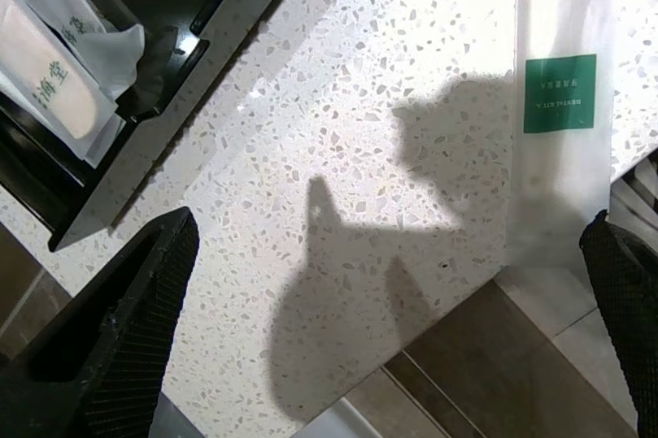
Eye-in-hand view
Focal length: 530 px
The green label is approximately 3 cm in width.
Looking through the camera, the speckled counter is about 25 cm away.
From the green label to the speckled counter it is 10 cm.
